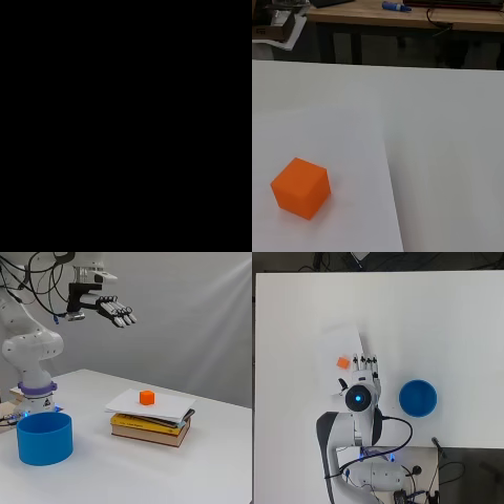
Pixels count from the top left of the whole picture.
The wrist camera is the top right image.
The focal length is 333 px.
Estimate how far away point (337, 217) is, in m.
0.348
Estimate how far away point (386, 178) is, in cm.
38.3
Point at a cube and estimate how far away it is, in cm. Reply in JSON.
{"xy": [300, 187], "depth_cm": 32.9}
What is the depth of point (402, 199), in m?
0.473
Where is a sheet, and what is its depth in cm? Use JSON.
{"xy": [341, 237], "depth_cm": 33.3}
